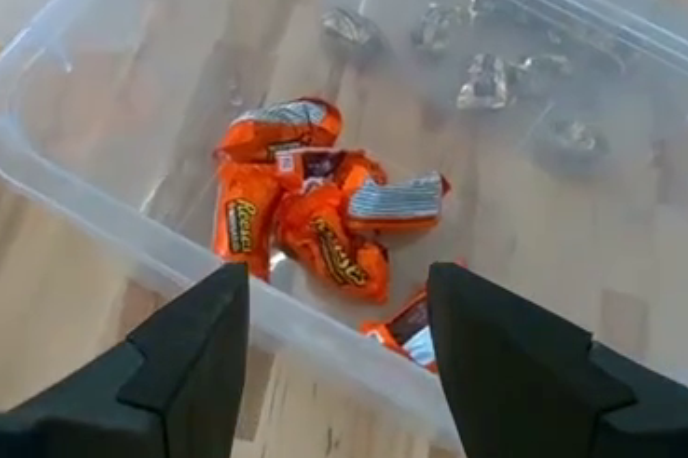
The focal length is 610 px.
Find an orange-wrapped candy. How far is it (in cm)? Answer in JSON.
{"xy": [248, 188], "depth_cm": 33.4}
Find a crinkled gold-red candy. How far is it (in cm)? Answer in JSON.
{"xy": [336, 255], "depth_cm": 31.3}
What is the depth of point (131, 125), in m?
0.360
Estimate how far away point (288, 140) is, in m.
0.344
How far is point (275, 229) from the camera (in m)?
0.332
